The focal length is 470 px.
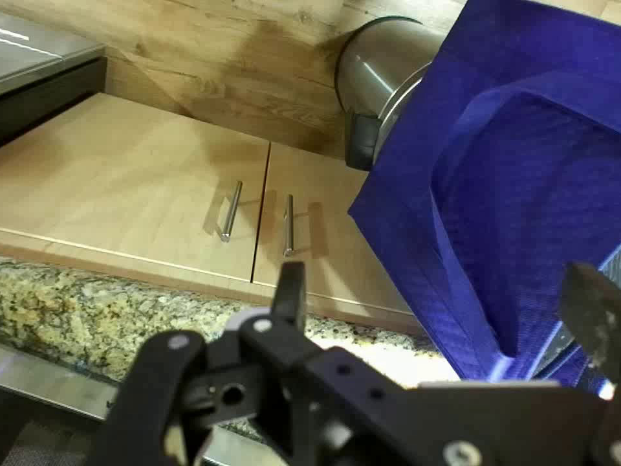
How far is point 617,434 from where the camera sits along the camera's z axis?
6.9 cm

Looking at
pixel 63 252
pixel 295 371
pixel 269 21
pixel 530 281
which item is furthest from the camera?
pixel 269 21

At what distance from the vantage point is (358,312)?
1.951 feet

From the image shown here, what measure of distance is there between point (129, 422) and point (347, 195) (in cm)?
96.1

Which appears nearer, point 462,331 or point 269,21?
point 462,331

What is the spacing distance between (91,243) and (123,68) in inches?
30.11

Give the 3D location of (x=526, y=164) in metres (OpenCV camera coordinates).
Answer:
(0.194, -0.062, 0.413)

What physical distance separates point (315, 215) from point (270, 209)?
3.43 inches

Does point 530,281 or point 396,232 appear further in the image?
point 396,232

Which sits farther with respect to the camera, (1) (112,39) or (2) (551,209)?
(1) (112,39)

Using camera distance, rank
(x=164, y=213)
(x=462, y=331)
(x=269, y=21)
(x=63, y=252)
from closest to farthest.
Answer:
(x=462, y=331), (x=63, y=252), (x=164, y=213), (x=269, y=21)

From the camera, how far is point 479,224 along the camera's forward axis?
43.9cm

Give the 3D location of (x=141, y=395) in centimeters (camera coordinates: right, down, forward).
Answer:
(-3.2, 3.1, 9.3)

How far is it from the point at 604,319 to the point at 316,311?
0.464 metres

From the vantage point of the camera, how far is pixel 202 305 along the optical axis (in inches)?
20.59

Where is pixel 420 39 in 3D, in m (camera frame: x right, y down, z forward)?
(0.208, -0.365, 0.880)

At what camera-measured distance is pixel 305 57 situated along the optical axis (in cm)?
122.7

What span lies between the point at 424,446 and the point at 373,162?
61.0 cm

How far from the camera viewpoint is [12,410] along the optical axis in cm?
45.0

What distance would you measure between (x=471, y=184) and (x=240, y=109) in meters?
0.928

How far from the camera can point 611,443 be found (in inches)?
2.69

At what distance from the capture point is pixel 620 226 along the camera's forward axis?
31.2cm

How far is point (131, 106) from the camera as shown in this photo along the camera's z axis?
113.3 centimetres
